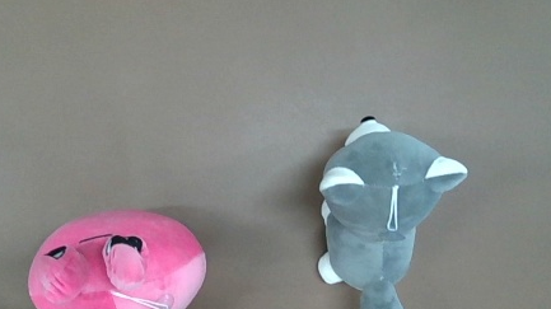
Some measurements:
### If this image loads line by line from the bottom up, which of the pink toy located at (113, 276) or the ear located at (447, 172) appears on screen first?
the pink toy

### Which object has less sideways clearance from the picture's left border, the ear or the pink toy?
the pink toy

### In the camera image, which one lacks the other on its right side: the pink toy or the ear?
the ear

